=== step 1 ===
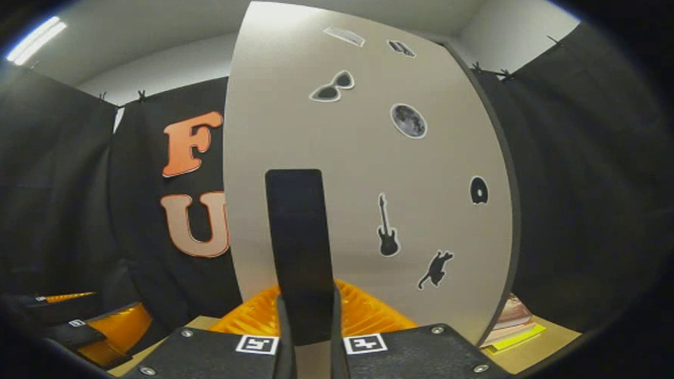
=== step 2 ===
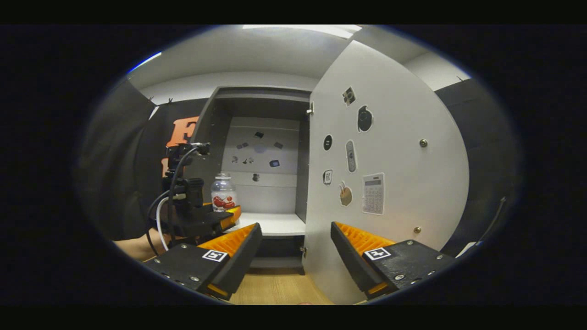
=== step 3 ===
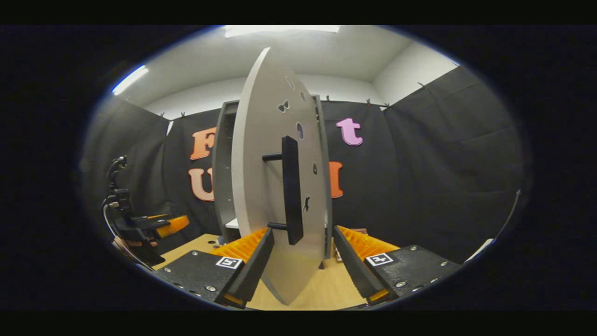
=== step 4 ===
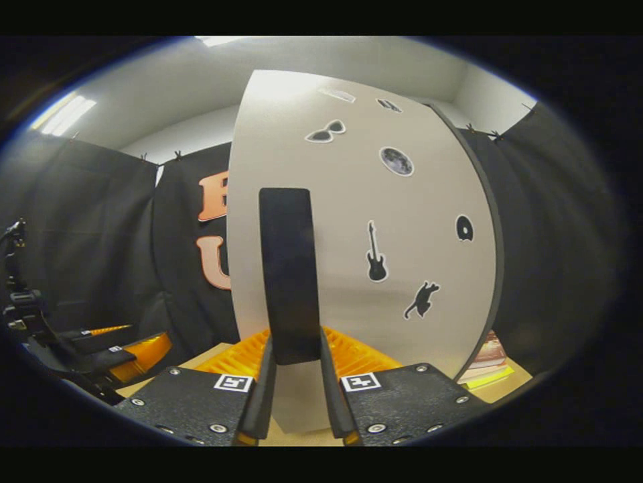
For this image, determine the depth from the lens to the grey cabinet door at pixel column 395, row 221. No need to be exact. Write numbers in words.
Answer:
Eighteen centimetres
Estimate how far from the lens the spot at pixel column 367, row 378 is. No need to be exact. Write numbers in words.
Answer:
Seven centimetres
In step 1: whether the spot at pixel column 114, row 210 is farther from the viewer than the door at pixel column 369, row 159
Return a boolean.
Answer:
True
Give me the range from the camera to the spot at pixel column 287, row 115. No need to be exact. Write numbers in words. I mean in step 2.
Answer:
Seventy-one centimetres
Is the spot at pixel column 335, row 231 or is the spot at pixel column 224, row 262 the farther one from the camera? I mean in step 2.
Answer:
The spot at pixel column 335, row 231
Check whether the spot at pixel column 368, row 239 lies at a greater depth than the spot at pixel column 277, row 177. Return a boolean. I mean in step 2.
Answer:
False
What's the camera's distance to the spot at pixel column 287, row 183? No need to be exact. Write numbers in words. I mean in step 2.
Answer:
Seventy-seven centimetres
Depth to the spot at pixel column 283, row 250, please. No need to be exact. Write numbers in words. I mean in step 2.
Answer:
Sixty-three centimetres
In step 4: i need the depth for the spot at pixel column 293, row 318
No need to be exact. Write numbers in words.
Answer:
Twelve centimetres
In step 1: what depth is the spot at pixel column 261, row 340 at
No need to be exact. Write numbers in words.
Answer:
Seven centimetres
